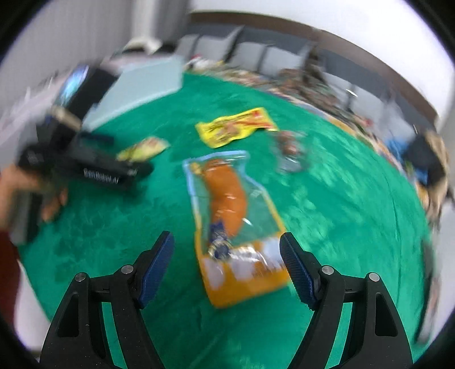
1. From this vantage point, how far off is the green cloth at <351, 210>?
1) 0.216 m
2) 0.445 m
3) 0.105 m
1
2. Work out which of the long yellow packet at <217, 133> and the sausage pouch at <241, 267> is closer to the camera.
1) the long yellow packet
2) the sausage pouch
2
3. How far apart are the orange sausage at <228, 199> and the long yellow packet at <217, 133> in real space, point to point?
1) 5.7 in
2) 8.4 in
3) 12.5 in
1
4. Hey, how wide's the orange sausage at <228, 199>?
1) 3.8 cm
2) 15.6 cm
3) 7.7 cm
1
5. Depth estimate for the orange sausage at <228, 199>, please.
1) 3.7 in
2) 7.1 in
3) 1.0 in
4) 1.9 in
2
